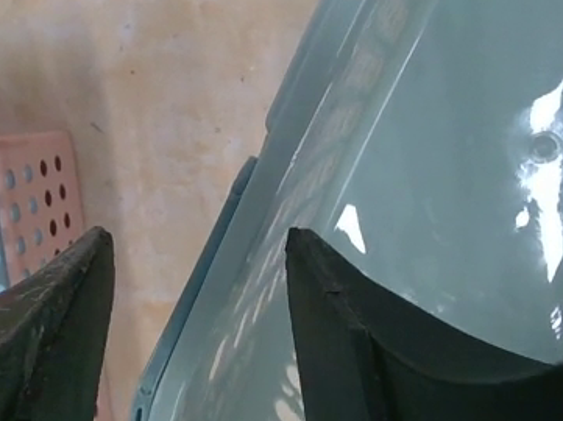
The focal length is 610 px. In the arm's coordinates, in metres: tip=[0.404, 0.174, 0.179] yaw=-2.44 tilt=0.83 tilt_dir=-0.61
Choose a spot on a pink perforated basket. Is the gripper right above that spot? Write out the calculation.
Pink perforated basket: pixel (36, 183)
Spot straight below the gripper: (202, 239)
Gap right in the image ≈ -0.113 m
Gap up in the image ≈ -0.005 m (measured parallel to the ground, though from here the point appears above the landing spot)
Image right, in the arm's axes = (cos(yaw), sin(yaw)) = (cos(-2.44), sin(-2.44)) = (-0.764, -0.645)
Image up, in the arm's axes = (-sin(yaw), cos(yaw)) = (0.645, -0.764)
Move = gap right × image right + gap up × image up = -0.113 × (-0.764, -0.645) + (-0.005) × (0.645, -0.764) = (0.083, 0.077) m
New position = tip + move = (0.404, 0.174) + (0.083, 0.077) = (0.487, 0.251) m
Distance to move = √(0.083² + 0.077²) = 0.113 m
Lined up (within 0.02 m)? 0.113 ≥ 0.02, so no
